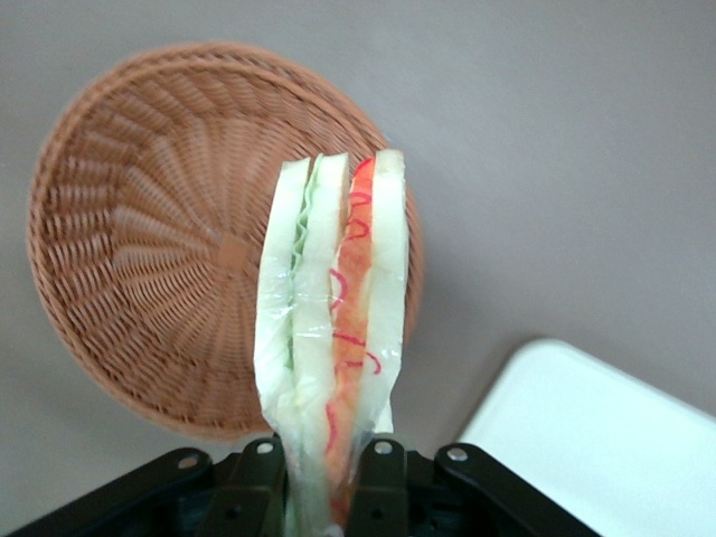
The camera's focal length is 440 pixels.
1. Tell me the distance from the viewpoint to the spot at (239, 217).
The camera is separated from the spot at (239, 217) by 13.6 inches.
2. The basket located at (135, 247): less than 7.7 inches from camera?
no
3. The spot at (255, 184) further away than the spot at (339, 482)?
yes
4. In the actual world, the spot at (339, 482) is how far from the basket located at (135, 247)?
The Euclidean distance from the spot at (339, 482) to the basket located at (135, 247) measures 12.1 inches.
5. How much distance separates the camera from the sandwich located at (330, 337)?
The camera sees the sandwich located at (330, 337) at a depth of 5.4 inches.
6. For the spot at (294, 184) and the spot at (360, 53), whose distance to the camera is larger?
When the spot at (294, 184) and the spot at (360, 53) are compared by camera distance, the farther is the spot at (360, 53).
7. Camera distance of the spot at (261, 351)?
The distance from the camera to the spot at (261, 351) is 5.5 inches.
